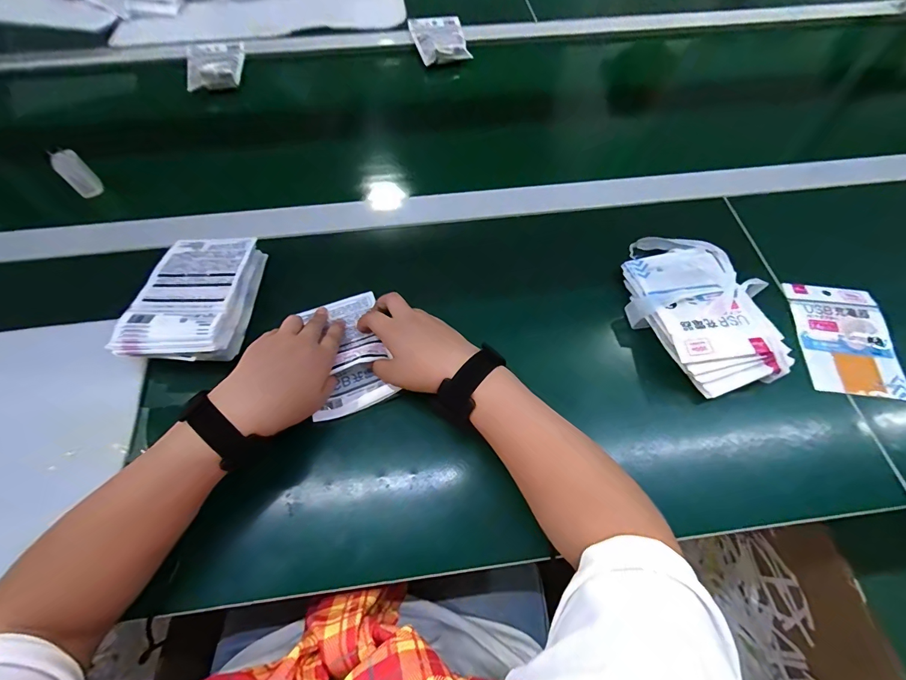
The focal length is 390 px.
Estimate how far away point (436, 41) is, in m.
0.729
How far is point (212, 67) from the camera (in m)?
0.697
